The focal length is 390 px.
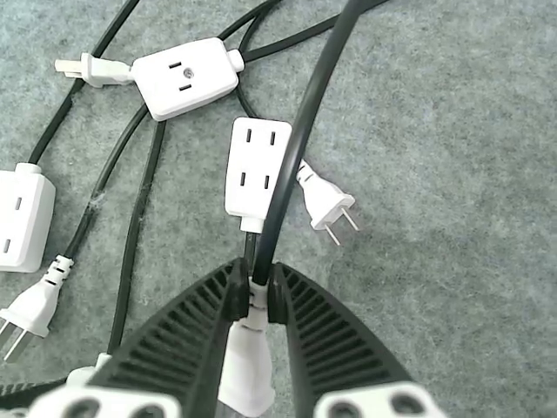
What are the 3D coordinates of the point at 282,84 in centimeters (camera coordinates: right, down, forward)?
(-0.3, -7.4, 23.2)

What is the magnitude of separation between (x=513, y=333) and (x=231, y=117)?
0.186 meters

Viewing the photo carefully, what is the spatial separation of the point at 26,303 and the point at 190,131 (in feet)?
0.394

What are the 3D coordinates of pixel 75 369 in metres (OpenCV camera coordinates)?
(-0.105, 0.080, 0.195)

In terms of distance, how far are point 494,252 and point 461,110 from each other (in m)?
0.081

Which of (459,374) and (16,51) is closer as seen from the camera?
(459,374)

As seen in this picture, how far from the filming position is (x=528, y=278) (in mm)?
199

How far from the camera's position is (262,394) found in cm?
13.7

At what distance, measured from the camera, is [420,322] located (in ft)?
0.642

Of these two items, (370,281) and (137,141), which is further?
(137,141)

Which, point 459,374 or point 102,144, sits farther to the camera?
point 102,144

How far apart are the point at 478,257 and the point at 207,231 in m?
0.142

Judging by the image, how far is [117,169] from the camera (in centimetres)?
22.1

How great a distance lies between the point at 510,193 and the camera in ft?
0.690

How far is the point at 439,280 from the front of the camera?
200 mm

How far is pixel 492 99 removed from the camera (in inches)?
8.84

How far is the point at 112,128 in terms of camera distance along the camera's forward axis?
227mm
